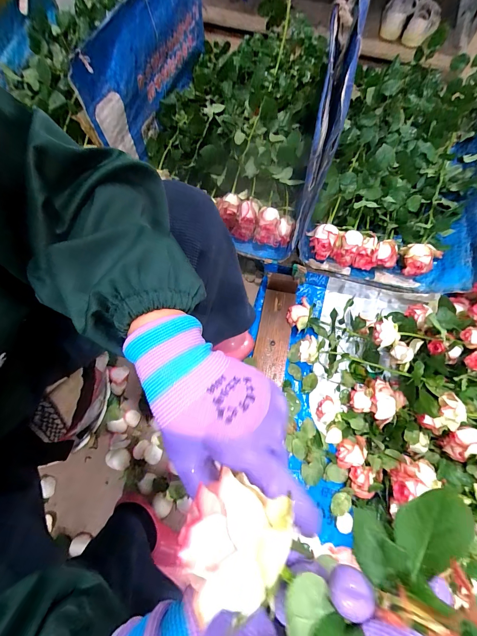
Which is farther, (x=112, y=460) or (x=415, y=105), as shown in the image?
(x=415, y=105)

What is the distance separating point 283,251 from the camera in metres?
0.70

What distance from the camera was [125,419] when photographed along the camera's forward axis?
2.177ft

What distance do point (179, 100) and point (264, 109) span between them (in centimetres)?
22.7

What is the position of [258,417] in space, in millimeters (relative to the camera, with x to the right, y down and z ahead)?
(13, 68, 199)

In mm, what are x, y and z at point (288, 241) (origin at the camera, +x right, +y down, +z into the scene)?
(115, -175, 666)

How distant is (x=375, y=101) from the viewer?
0.76 m

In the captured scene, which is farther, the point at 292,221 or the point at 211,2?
the point at 211,2

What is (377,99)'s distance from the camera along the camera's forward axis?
29.75 inches

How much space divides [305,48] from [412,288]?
75.3 centimetres

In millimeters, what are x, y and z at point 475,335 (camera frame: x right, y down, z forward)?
(454, 34, 558)

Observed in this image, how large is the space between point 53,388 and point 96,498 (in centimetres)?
27.7

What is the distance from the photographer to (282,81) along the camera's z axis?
68.7 centimetres

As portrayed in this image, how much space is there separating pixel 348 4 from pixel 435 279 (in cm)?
60.2

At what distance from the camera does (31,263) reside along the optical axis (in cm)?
24.7

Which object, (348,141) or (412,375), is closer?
(412,375)

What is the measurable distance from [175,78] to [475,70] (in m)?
0.91

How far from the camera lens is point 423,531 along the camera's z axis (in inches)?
6.01

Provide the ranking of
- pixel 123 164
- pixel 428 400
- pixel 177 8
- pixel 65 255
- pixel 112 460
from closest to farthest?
pixel 65 255 < pixel 123 164 < pixel 428 400 < pixel 112 460 < pixel 177 8

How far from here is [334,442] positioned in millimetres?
627

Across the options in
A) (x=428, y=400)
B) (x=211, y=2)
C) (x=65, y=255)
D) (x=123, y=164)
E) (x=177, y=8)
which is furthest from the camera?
(x=211, y=2)

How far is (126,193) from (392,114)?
742mm

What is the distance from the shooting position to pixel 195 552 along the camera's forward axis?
4.66 inches
